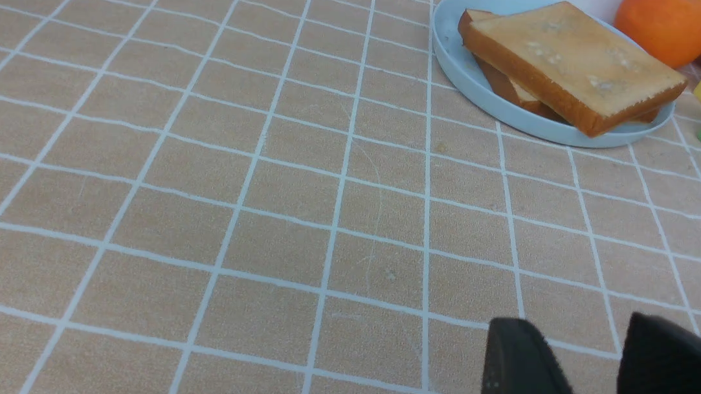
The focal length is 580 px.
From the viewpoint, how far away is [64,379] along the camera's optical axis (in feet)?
0.66

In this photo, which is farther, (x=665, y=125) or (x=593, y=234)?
(x=665, y=125)

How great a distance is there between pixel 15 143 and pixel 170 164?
69 millimetres

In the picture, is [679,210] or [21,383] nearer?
[21,383]

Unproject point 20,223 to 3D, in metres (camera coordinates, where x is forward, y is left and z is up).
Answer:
(0.243, 0.136, -0.011)

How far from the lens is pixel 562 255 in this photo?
304 mm

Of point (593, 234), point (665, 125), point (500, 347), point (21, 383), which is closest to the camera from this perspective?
point (500, 347)

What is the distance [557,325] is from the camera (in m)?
0.27

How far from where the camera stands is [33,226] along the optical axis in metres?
0.24

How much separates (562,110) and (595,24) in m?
0.11

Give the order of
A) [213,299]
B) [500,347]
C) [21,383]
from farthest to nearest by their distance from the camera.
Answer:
[213,299]
[21,383]
[500,347]

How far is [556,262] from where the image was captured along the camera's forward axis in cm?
30.0

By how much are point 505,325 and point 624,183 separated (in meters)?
0.30

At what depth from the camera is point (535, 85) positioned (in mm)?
372

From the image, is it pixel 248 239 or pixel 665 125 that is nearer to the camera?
pixel 248 239

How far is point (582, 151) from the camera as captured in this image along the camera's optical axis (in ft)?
1.25

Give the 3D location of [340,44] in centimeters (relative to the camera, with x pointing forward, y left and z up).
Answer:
(40.8, 0.7, 10.6)

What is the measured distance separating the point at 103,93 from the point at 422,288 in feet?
0.65

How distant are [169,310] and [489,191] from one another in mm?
187

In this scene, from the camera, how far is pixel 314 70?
14.84 inches

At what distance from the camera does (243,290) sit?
0.24 meters

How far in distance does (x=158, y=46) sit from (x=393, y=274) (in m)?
0.20

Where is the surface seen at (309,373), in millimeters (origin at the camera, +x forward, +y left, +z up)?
(222, 16, -68)
